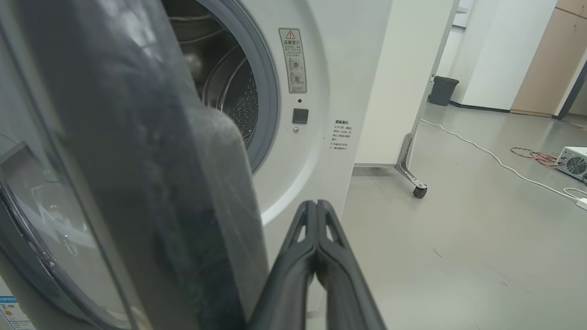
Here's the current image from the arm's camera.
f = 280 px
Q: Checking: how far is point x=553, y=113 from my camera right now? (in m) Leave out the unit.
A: 3.363
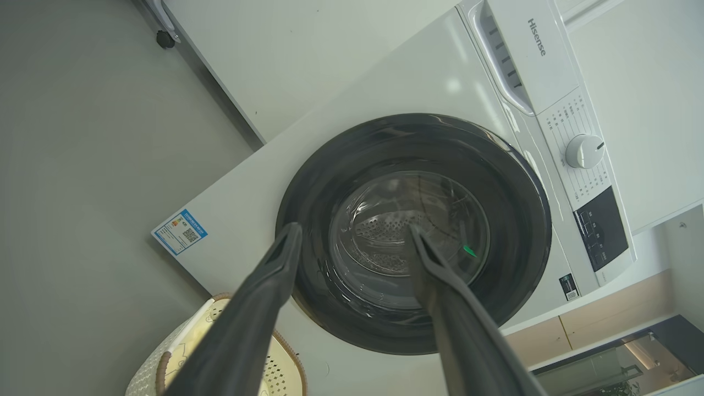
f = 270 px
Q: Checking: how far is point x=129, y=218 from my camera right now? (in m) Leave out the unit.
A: 0.587
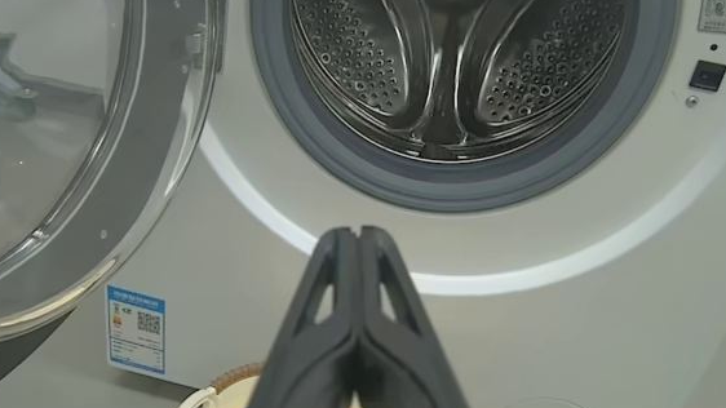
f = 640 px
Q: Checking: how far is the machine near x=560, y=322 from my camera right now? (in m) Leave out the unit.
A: 0.593
